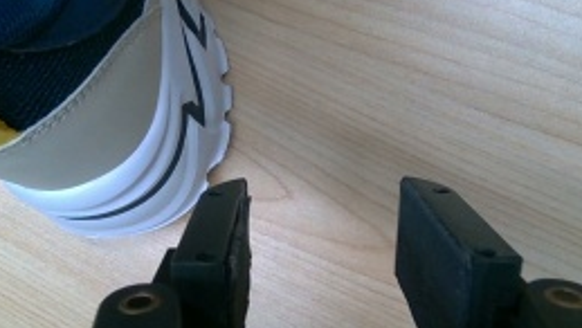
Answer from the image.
Input: Give the depth of the point at x=360, y=259 relative to the camera. Use millimetres. Use a full sentence.
Output: By my estimate, the point at x=360, y=259 is 171mm from the camera.
Input: Could you check which is nearer to the camera, the point at x=111, y=153 or the point at x=64, y=234? Use a full sentence.
Output: Looking at the point at x=111, y=153 and the point at x=64, y=234, the camera sits closer to the point at x=111, y=153.
Input: whether the point at x=180, y=115 is farther from the viewer than the point at x=428, y=295
Yes or no?
Output: Yes
